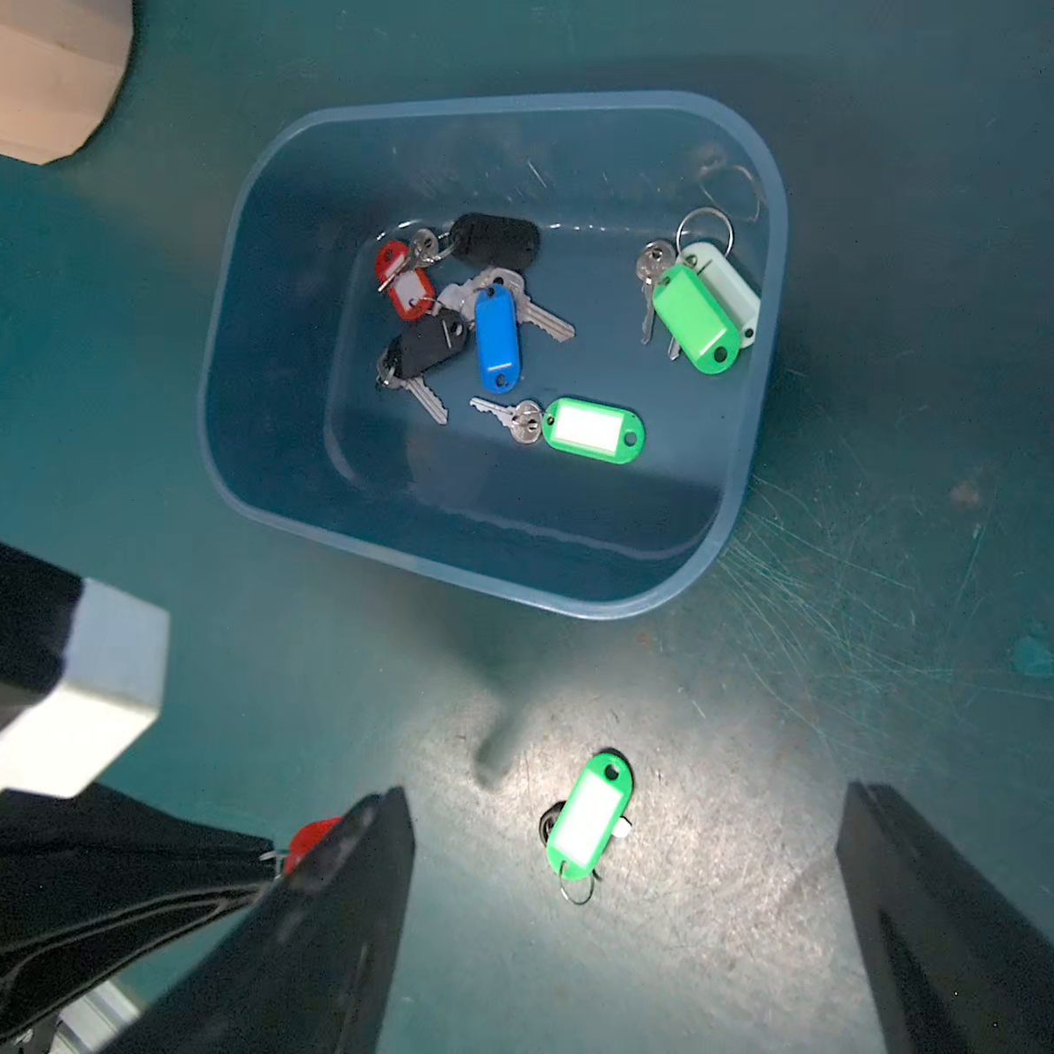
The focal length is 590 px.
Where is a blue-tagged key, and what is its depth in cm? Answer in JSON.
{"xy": [494, 316], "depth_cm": 28.3}
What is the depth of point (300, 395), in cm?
30.2
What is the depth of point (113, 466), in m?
0.386
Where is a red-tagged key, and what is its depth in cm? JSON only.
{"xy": [412, 294], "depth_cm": 30.3}
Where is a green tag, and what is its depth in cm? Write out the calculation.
Position in the image: (599, 799)
Opposite edges: (560, 876), (619, 757)
Apparent size = sqrt((619 - 560)**2 + (876 - 757)**2) = 133 px
True size ~ 5.6 cm
Depth = focal length * true size / apparent size = 590 * 5.6 / 133 = 24.8 cm
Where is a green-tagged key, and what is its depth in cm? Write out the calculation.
Position in the image: (588, 429)
Opposite edges: (544, 418), (644, 442)
Apparent size = sqrt((644 - 544)**2 + (442 - 418)**2) = 103 px
True size ~ 4.9 cm
Depth = focal length * true size / apparent size = 590 * 4.9 / 103 = 28.1 cm
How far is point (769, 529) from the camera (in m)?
0.239
